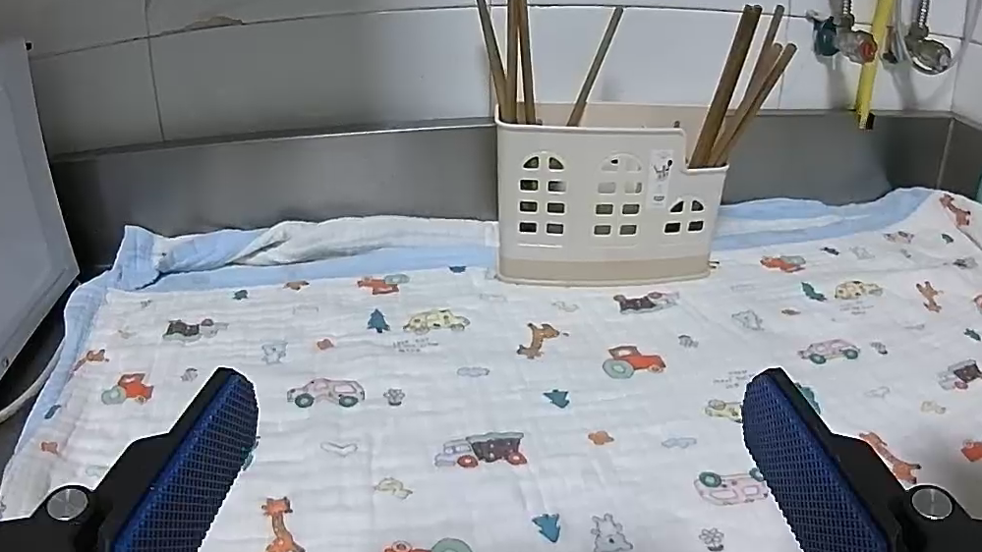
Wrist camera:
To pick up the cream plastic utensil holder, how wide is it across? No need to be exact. Measured across, the cream plastic utensil holder comes to 19cm.
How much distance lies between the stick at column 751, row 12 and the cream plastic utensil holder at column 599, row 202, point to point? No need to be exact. The actual distance between the stick at column 751, row 12 and the cream plastic utensil holder at column 599, row 202 is close to 19cm.
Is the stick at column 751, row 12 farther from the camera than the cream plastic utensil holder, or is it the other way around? Depth comparison of the stick at column 751, row 12 and the cream plastic utensil holder: the farther is the cream plastic utensil holder.
